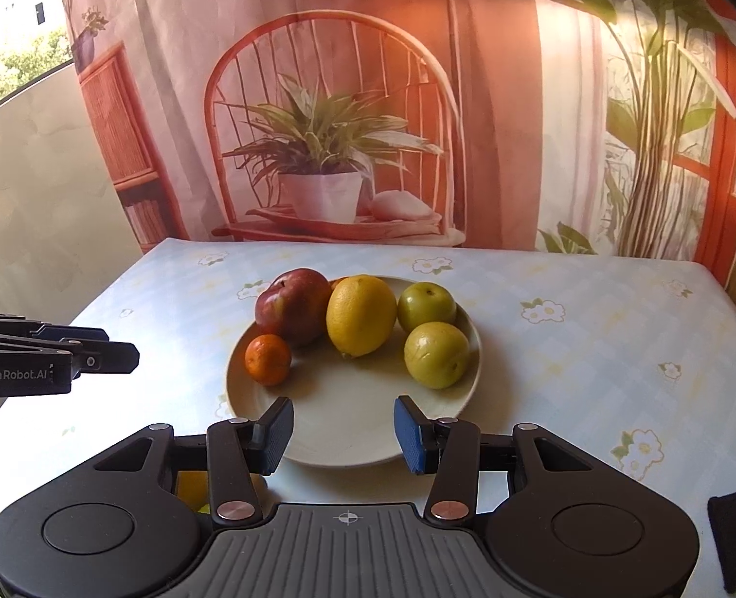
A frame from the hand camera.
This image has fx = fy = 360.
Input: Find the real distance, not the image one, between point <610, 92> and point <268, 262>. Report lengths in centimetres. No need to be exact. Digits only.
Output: 51
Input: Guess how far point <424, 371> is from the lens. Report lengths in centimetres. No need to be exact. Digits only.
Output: 24
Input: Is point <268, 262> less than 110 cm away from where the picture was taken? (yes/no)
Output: yes
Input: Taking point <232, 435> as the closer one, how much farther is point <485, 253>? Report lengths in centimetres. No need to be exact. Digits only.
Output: 33
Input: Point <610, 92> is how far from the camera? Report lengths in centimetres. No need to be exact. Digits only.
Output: 34
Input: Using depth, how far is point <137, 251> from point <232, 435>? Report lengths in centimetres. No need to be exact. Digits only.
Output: 106
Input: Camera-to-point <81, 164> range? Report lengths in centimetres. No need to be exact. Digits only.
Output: 71
